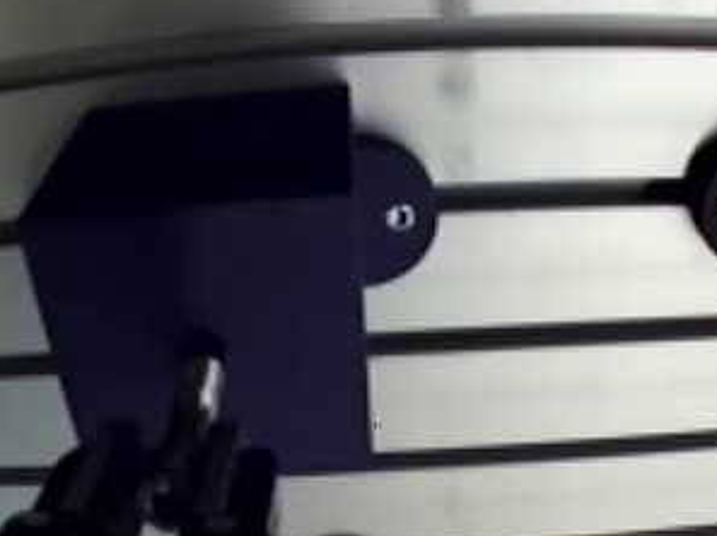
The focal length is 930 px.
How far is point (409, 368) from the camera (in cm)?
30.1
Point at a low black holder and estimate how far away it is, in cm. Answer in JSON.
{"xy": [220, 218], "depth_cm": 19.2}
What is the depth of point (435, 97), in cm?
24.6
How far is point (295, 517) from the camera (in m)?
0.34
